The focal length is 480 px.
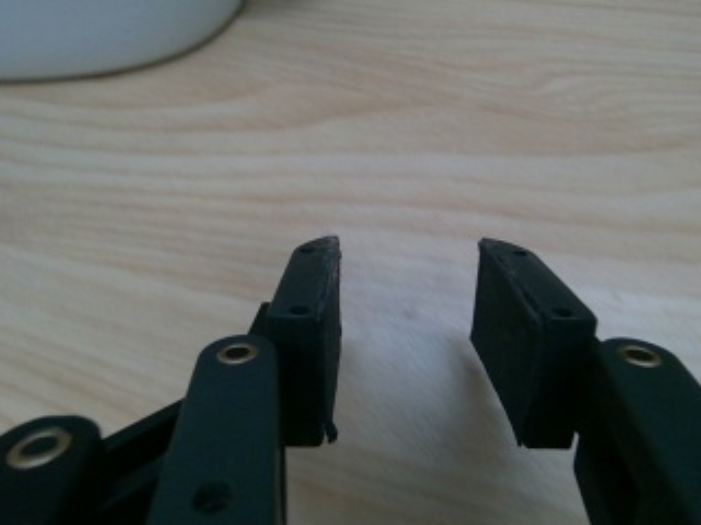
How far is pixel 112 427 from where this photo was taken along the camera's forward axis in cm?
11.2

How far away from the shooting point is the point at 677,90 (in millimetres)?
159

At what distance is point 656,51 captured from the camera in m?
0.170

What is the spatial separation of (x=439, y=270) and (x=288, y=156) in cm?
6.2

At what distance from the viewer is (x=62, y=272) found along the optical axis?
13.6 cm

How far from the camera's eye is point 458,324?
120mm

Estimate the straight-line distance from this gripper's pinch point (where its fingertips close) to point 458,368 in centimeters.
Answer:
2.3

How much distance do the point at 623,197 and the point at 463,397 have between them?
7.9cm

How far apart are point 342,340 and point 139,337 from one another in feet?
0.172

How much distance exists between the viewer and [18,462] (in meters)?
0.054

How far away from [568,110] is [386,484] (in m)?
0.131

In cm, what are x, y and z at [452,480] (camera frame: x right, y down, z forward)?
(2.2, 4.7, 10.2)

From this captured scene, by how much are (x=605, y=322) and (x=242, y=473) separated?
0.334 feet

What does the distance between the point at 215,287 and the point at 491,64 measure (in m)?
0.125

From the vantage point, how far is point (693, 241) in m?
0.128

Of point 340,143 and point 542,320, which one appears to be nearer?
point 542,320

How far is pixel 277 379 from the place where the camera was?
65mm

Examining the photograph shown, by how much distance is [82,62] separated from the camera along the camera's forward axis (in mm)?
181

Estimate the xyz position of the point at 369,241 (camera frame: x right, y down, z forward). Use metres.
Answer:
(0.005, -0.006, 0.135)

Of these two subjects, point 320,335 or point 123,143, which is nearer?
point 320,335

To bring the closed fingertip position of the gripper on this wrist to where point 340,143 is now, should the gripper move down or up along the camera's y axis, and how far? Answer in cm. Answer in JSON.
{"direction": "up", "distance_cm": 4.5}

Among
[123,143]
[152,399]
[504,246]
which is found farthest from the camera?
[123,143]

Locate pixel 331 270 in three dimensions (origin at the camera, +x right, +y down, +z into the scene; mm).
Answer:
(-3, 1, 88)

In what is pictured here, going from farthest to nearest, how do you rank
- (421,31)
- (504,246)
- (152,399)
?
1. (421,31)
2. (152,399)
3. (504,246)

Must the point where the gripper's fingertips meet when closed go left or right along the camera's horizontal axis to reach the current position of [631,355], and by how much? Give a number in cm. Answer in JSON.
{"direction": "right", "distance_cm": 2.8}

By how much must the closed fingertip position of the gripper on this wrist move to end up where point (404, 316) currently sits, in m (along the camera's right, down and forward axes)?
(0.001, 0.007, 0.010)
